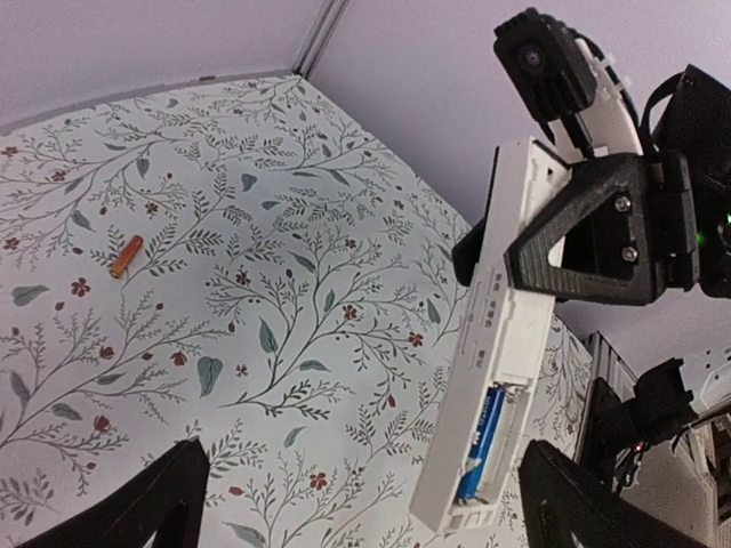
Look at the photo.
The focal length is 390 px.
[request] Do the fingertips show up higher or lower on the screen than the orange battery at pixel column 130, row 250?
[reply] The fingertips are lower in the image.
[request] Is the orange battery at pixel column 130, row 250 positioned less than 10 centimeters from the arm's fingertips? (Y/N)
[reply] N
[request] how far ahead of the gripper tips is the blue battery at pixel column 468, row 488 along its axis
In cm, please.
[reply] The along-axis distance from the fingertips to the blue battery at pixel column 468, row 488 works out to 1.3 centimeters.
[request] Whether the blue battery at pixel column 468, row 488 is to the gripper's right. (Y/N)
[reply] Y
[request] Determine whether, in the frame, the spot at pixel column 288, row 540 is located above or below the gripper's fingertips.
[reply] The spot at pixel column 288, row 540 appears below the gripper's fingertips in the frame.
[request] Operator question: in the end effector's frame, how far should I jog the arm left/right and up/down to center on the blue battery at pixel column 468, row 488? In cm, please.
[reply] In the gripper's frame, pointing the fingers straight at the blue battery at pixel column 468, row 488 calls for a shift of 3.7 centimeters right and 3.2 centimeters down.
